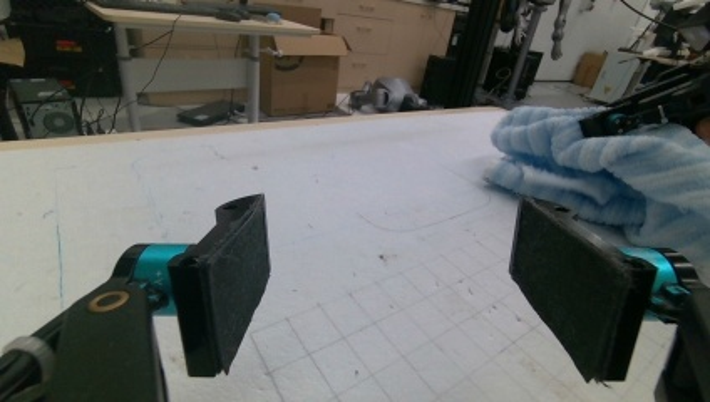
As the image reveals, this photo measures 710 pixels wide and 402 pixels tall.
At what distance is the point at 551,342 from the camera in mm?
198

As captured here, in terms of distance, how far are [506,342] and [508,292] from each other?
0.044 meters

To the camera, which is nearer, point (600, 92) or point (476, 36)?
point (476, 36)

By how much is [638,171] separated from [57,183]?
43.7 cm

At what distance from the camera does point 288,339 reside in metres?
0.177

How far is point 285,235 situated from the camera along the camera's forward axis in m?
0.251

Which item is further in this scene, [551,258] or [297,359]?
[297,359]

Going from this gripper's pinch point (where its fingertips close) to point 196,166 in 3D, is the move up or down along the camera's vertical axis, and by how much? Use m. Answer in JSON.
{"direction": "up", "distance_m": 0.038}

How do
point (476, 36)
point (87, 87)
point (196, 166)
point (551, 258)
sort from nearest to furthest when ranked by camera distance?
point (551, 258) < point (196, 166) < point (476, 36) < point (87, 87)

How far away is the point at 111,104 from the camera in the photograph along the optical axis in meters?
2.072

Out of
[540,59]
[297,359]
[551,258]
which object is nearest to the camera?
[551,258]

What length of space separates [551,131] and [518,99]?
367.3 centimetres

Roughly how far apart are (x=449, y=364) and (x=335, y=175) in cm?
20.7

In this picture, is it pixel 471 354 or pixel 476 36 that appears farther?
pixel 476 36

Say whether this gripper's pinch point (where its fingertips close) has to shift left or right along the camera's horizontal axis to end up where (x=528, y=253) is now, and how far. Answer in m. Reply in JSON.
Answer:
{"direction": "right", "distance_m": 0.036}

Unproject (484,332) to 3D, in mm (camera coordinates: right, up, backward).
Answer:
(71, -72, -198)

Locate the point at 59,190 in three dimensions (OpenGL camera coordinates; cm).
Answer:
(-21.3, 0.8, -26.0)

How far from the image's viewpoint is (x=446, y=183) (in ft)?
1.182

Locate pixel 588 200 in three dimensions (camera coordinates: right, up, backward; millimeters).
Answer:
(208, 1, -321)

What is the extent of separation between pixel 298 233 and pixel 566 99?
14.348 ft

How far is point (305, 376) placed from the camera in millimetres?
162

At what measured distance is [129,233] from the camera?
229mm

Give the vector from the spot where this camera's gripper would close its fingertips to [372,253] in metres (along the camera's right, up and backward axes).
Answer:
(0.002, -0.028, -0.132)

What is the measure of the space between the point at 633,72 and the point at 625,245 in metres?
4.219

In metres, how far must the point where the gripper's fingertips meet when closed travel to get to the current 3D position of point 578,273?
0.054

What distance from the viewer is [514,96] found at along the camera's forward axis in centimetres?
360.5

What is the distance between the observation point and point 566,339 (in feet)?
0.260
